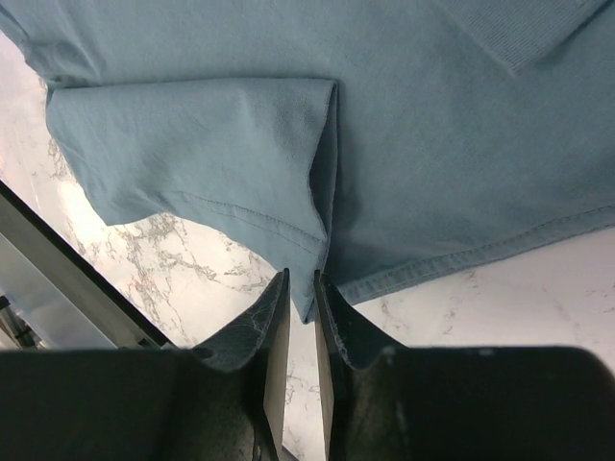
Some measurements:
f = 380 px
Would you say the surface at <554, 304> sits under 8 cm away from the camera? no
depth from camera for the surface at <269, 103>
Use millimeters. 140 mm
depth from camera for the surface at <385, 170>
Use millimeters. 140 mm
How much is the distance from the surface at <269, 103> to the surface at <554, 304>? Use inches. 5.0 in
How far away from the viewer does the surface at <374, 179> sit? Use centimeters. 14.5 cm
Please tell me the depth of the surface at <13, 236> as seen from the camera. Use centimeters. 51.2 cm
